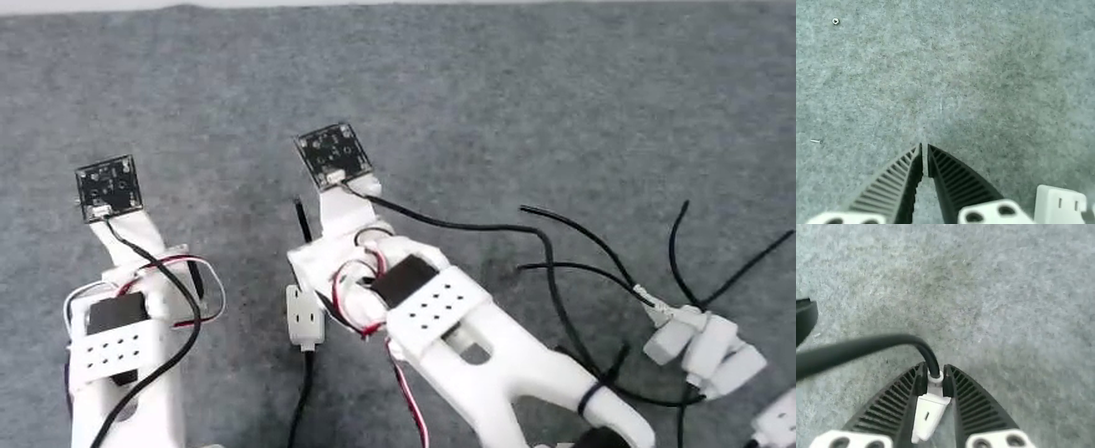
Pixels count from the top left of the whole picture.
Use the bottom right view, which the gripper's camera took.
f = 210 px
- From the camera, how far is the white plug seen at (927, 410), in mm?
- ~162 mm
- Based on this photo, what's the distance between the white plug seen at (927, 410) and the spot at (894, 325), in mm?
- ~93 mm
- Which is closer to where the photo was taken from, the spot at (1071, 433) or the spot at (1063, 264)?
- the spot at (1071, 433)
- Is the spot at (1074, 265) more than 300 mm from where the picture was taken? Yes or no?
- no
- closest to cam between the spot at (905, 417) and the spot at (894, 325)?
- the spot at (905, 417)
- Verify: the spot at (857, 427) has smaller depth from the camera than the spot at (1039, 270). Yes or no?
- yes
